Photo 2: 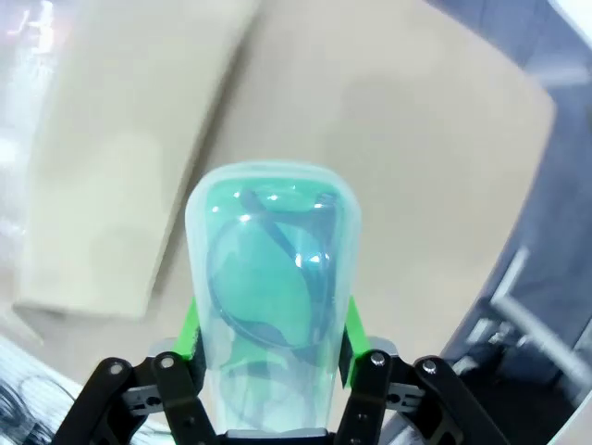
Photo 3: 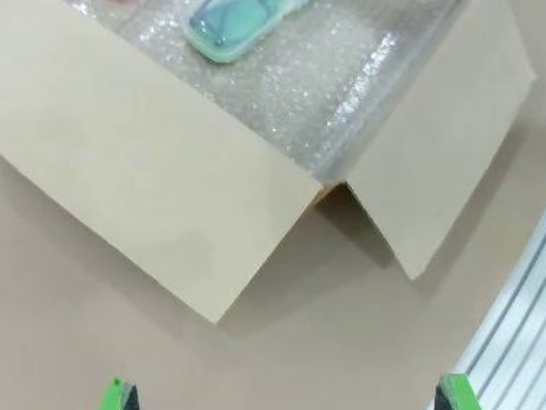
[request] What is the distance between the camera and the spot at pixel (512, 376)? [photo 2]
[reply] 1.349 metres.
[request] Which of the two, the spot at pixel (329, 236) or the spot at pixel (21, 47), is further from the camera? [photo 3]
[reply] My answer is the spot at pixel (329, 236).
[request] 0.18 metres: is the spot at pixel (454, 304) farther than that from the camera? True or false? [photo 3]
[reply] True
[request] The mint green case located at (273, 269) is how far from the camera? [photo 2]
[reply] About 0.119 metres.
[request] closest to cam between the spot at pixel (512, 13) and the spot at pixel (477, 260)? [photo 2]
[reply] The spot at pixel (477, 260) is closest.
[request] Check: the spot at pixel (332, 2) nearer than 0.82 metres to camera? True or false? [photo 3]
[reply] True
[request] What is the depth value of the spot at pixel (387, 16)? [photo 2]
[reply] About 0.265 metres from the camera.
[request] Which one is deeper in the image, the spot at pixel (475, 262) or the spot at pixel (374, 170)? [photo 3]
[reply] That's the spot at pixel (475, 262).
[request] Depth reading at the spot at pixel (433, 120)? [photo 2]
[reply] Roughly 0.294 metres from the viewpoint.
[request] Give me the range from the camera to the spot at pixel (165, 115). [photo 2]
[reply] About 0.234 metres.
